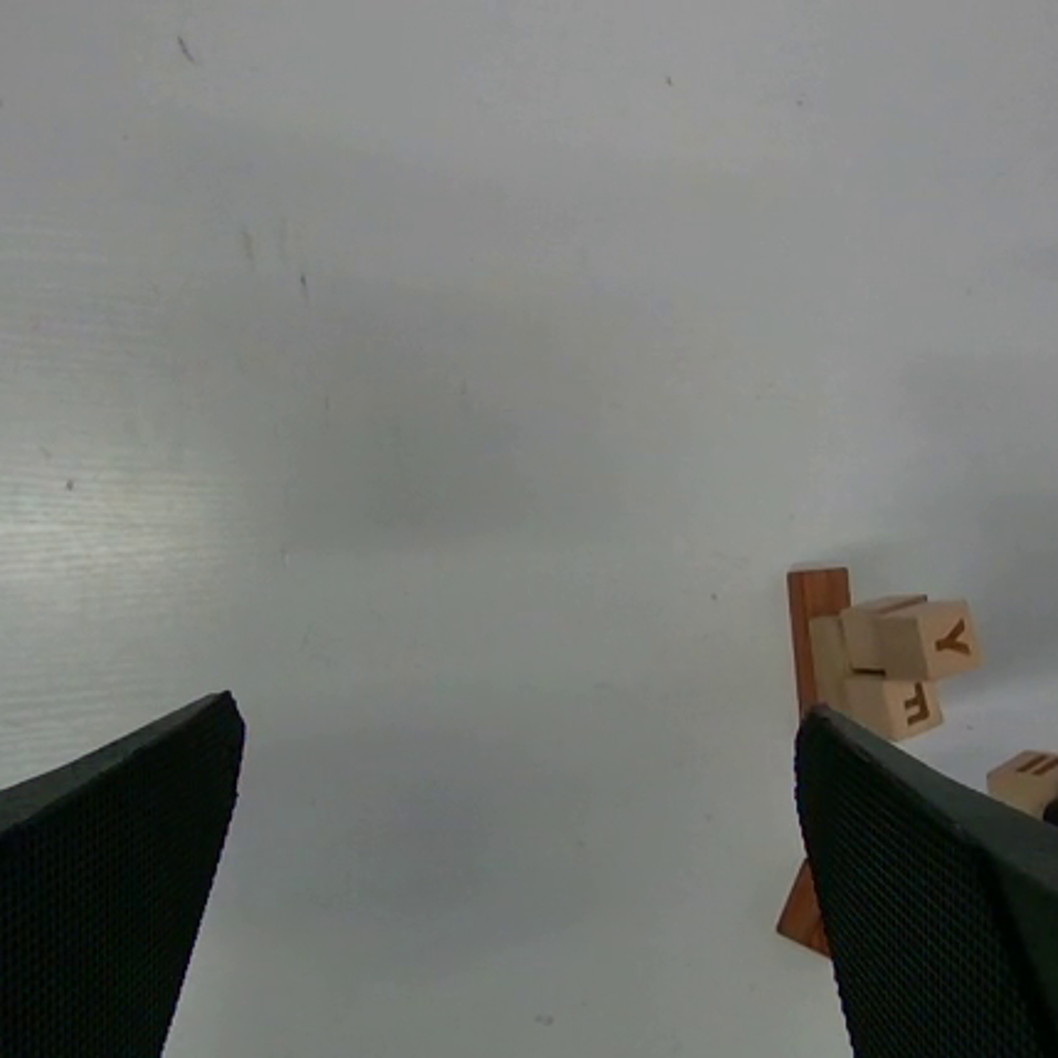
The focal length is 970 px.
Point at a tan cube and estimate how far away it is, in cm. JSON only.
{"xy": [928, 642], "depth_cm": 41.9}
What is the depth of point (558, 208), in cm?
47.7
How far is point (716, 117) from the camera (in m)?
0.510
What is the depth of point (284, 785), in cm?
42.2
